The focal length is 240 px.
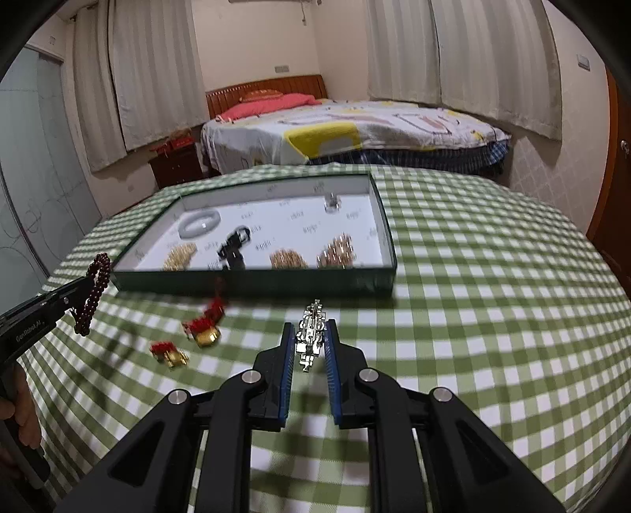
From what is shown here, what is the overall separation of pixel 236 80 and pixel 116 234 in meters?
2.471

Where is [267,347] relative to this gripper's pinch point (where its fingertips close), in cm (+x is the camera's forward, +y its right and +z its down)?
(4.5, -3.1, 2.1)

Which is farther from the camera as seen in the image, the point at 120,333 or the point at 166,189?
the point at 166,189

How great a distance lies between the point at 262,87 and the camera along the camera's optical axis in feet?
6.626

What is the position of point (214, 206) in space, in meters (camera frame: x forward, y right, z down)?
(0.386, -0.161, -0.110)

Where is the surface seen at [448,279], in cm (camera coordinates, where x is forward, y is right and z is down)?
(19.9, 13.1, 0.9)

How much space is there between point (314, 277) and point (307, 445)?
4.74 inches

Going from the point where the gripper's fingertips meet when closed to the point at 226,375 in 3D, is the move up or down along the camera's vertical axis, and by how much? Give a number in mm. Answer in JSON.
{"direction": "down", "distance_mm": 40}

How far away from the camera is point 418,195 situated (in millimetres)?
333

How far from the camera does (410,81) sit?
4.200 ft

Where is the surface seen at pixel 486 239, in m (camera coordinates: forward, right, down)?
(0.236, 0.220, -0.038)

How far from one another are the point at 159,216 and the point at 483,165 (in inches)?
55.94

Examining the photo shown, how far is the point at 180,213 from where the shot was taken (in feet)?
1.269

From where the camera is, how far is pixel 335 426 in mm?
123

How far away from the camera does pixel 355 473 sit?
0.321 ft

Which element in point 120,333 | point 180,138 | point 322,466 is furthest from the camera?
point 180,138

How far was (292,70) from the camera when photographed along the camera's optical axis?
6.824ft

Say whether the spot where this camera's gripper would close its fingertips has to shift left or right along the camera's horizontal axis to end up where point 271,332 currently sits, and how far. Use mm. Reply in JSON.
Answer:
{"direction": "left", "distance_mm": 30}

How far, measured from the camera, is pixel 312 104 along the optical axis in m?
1.917

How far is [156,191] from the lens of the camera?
83.81 inches

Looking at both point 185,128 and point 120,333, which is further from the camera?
point 185,128

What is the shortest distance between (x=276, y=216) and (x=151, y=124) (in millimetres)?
2405

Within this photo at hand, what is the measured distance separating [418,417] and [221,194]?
15.75 inches

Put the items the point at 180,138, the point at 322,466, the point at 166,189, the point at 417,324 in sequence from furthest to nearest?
the point at 180,138 → the point at 166,189 → the point at 417,324 → the point at 322,466

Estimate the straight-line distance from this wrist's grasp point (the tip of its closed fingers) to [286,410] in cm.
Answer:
5.9

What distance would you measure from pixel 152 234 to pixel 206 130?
2.054 m

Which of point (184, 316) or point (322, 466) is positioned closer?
point (322, 466)
